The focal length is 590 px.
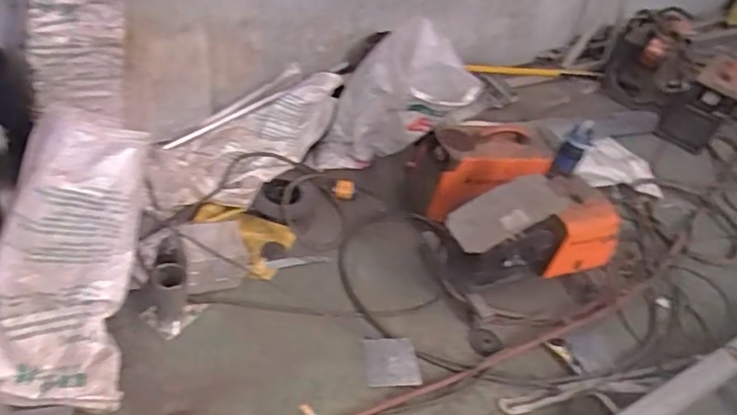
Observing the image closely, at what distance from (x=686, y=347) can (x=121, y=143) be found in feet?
5.835

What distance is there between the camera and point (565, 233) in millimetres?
1766

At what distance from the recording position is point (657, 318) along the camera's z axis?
2026mm

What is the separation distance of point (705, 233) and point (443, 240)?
3.400ft

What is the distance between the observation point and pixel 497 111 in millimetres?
2714

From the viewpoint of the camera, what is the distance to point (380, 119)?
196.2cm

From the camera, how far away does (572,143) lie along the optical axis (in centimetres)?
170.5

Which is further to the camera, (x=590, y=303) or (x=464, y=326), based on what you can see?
(x=590, y=303)

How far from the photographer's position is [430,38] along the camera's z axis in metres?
1.768

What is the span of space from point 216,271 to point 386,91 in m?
0.715

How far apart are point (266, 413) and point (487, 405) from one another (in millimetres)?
602

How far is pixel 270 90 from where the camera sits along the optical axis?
7.230 ft

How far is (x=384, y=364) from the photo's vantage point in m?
1.697

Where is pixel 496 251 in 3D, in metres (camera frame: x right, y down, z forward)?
(0.335, 0.119, 1.678)

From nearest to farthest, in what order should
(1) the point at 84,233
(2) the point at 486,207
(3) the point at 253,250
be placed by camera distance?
(1) the point at 84,233 → (2) the point at 486,207 → (3) the point at 253,250

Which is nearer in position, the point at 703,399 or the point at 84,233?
the point at 84,233

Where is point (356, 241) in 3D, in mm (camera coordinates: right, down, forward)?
(-49, 112, 1982)

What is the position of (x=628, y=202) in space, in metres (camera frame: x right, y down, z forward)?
(0.957, -0.019, 2.407)

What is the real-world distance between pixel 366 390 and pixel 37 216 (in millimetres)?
952

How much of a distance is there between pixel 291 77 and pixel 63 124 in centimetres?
110.6

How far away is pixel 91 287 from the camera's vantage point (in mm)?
1412

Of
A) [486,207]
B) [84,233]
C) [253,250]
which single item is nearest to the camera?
[84,233]
